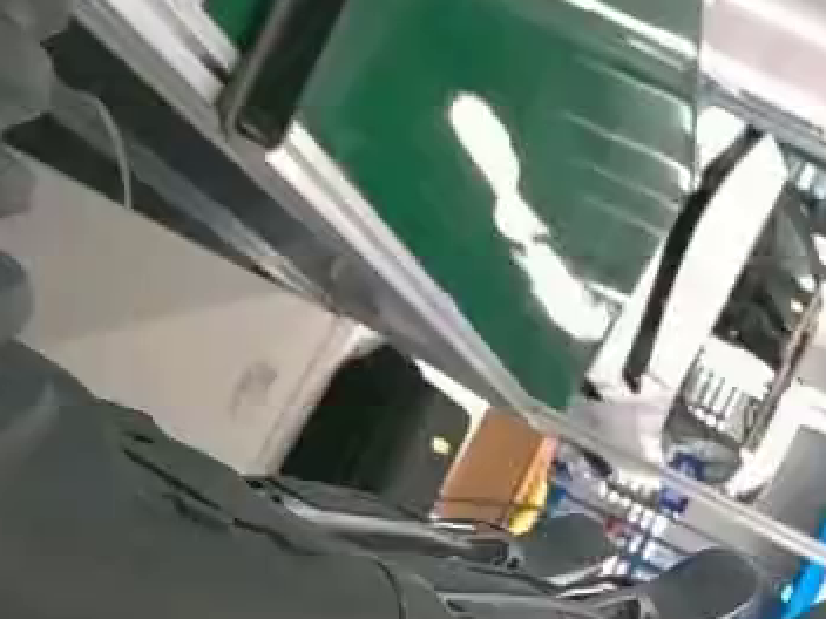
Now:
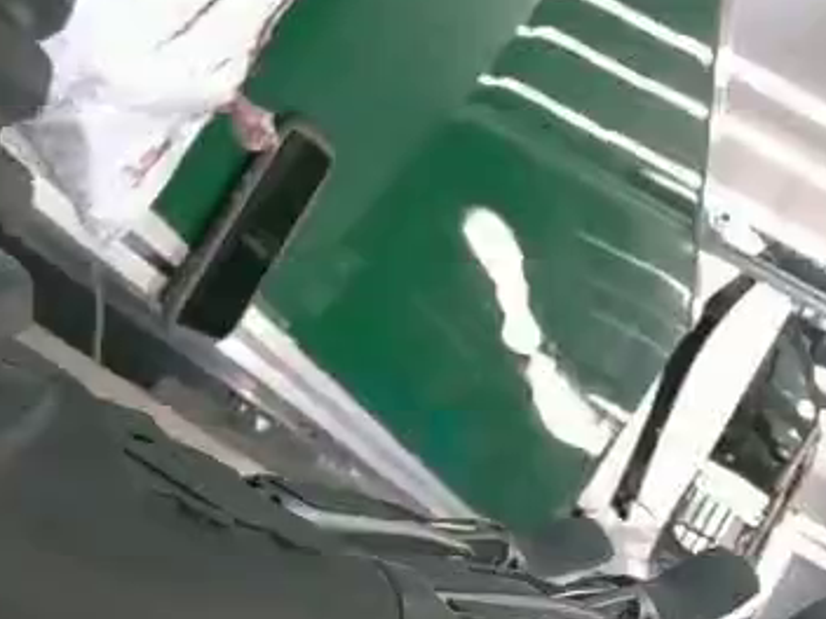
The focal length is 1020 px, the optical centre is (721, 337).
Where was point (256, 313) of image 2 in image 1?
[300, 131]
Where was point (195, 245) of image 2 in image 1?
[244, 52]
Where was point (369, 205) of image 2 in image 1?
[394, 26]
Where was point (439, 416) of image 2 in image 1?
[467, 257]
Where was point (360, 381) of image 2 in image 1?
[393, 214]
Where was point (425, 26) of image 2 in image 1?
out of view
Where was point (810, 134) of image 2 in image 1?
out of view
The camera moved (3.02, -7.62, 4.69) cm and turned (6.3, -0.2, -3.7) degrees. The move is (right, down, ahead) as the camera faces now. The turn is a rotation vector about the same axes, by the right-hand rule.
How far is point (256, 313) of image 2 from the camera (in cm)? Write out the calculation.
Match in image 1: (300, 131)
Lens distortion: small
Corrected for the turn = (300, 131) rotated by (-6.3, 0.2, 3.7) degrees = (322, 220)
Shift in y = 220 - 313 = -93 px
Pixels from centre = 220 - 337 = -117 px
Depth = (focal length * move down - pixels from centre * move ahead) / shift = (1020 * (-7.62) - (-117) * 4.69) / (-93) = (-7772.4 - (-548.73)) / (-93) = -7223.67 / (-93) = 77.7 cm
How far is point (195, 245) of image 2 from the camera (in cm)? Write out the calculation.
Match in image 1: (244, 52)
Lens distortion: small
Corrected for the turn = (244, 52) rotated by (-6.3, 0.2, 3.7) degrees = (276, 141)
Shift in y = 141 - 245 = -104 px
Pixels from centre = 141 - 337 = -196 px
Depth = (focal length * move down - pixels from centre * move ahead) / shift = (1020 * (-7.62) - (-196) * 4.69) / (-104) = (-7772.4 - (-919.24)) / (-104) = -6853.16 / (-104) = 65.9 cm
